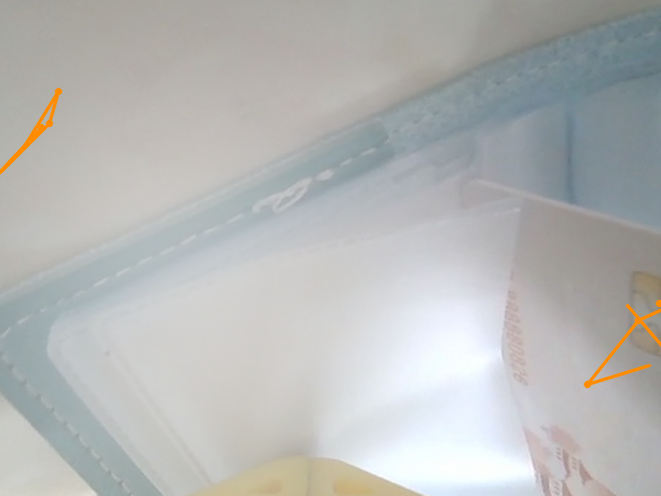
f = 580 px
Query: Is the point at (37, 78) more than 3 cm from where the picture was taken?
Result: yes
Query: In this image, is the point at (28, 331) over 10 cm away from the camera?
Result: no
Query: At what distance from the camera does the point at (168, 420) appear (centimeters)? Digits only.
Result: 8.2
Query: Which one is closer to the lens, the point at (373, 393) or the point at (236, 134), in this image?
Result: point at (236, 134)
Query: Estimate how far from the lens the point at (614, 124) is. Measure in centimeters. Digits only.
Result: 8.4
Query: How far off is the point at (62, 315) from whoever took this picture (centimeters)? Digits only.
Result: 7.1
